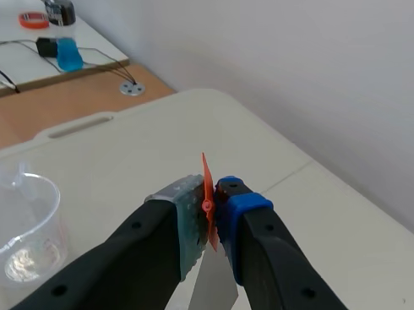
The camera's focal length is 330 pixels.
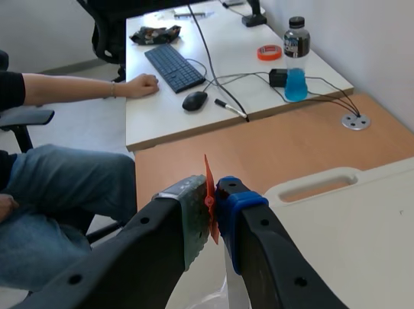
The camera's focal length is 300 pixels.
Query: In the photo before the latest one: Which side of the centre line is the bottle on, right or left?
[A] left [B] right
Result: [A]
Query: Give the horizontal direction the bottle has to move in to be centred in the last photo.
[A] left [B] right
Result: [A]
